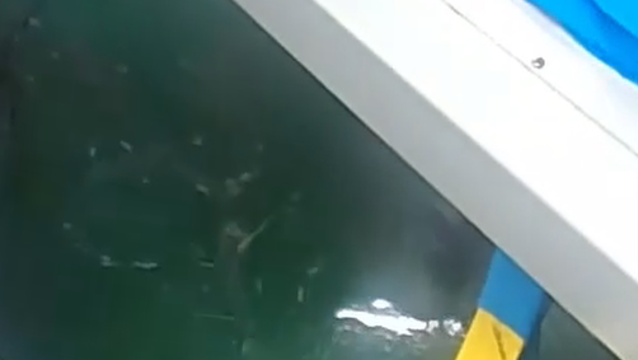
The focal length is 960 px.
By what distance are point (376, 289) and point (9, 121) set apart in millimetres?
809

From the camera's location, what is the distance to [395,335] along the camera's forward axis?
60.78 inches

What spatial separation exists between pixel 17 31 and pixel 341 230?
2.938ft

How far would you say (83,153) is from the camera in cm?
185.6

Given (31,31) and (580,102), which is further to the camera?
(31,31)

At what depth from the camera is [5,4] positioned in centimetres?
215.5

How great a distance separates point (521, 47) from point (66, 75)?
1616 millimetres

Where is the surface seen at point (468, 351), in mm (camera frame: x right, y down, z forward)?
(113, 130, 713)

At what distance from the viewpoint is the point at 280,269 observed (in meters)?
1.663

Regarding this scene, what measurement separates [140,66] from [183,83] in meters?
0.108

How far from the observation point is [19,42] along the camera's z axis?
2.057m

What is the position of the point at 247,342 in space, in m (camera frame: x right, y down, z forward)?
(-0.119, 0.272, 1.594)

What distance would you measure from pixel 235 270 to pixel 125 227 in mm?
229

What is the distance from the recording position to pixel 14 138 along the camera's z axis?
187.7cm

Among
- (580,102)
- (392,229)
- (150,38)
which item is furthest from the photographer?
(150,38)

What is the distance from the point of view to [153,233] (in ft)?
5.660

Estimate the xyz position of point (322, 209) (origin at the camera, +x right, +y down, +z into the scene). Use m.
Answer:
(0.006, 0.053, 1.701)

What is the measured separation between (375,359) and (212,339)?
0.278 meters

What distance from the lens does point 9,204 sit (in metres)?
1.772

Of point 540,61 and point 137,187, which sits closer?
point 540,61

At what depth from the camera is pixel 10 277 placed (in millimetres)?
1669

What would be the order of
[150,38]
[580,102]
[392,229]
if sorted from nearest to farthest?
[580,102] → [392,229] → [150,38]
